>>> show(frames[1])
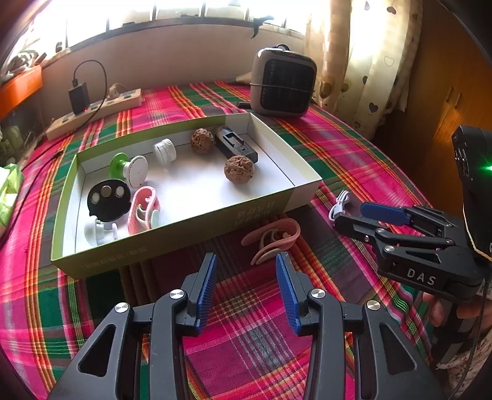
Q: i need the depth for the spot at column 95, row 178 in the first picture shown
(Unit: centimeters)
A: 17.5
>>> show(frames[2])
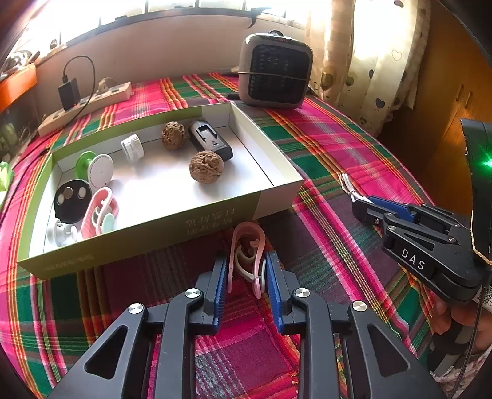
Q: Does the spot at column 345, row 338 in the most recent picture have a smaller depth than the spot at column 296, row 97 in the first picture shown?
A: Yes.
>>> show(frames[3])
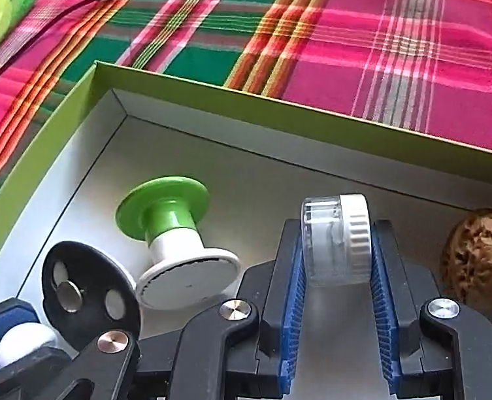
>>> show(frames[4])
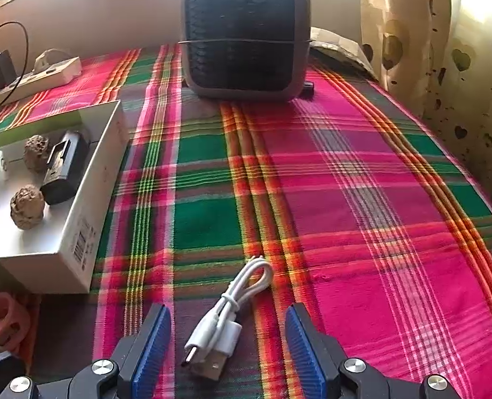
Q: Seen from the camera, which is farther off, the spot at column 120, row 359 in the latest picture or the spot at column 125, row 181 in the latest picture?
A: spot at column 125, row 181 in the latest picture
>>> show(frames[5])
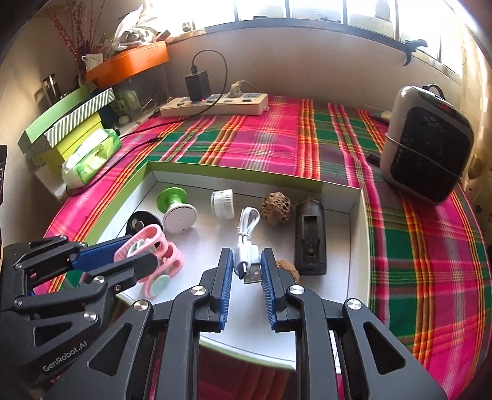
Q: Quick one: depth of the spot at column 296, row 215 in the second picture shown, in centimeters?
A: 16.0
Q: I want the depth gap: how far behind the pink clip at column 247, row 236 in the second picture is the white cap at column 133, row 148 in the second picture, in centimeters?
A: 2.9
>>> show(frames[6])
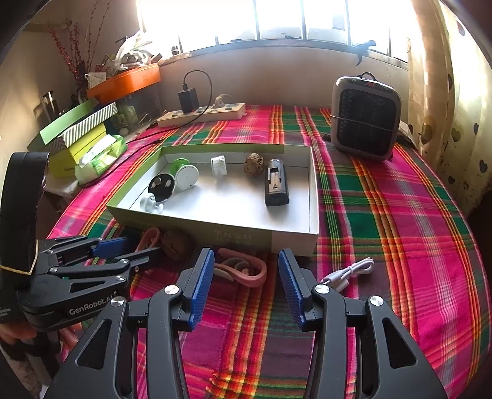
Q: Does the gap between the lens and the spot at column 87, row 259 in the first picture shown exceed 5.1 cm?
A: Yes.
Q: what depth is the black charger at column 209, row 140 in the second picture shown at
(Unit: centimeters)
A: 17.6
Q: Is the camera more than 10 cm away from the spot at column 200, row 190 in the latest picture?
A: Yes.
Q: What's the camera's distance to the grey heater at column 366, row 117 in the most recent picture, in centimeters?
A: 22.0
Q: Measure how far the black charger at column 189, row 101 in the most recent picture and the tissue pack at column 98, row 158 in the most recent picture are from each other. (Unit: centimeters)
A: 28.1
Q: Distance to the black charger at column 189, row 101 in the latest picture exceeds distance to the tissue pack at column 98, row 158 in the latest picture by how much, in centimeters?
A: 13.3
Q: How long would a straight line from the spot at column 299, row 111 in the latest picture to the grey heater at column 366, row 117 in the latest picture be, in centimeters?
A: 26.5
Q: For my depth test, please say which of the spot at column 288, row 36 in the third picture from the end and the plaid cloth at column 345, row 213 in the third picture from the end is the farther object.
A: spot at column 288, row 36 in the third picture from the end
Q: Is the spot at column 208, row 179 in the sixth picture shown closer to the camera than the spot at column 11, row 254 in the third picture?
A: No.
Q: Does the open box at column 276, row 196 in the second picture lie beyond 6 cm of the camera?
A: Yes.
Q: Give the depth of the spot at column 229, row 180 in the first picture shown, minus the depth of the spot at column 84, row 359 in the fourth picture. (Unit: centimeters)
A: 8.8
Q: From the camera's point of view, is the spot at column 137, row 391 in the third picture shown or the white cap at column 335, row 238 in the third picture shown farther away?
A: white cap at column 335, row 238 in the third picture shown
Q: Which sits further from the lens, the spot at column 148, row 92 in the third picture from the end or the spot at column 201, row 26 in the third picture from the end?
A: spot at column 148, row 92 in the third picture from the end
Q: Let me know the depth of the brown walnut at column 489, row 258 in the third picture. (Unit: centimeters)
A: 9.2
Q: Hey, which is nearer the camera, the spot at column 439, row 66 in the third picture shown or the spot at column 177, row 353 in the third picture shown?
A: spot at column 177, row 353 in the third picture shown
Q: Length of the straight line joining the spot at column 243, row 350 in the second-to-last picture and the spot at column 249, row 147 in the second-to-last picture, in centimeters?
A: 24.3
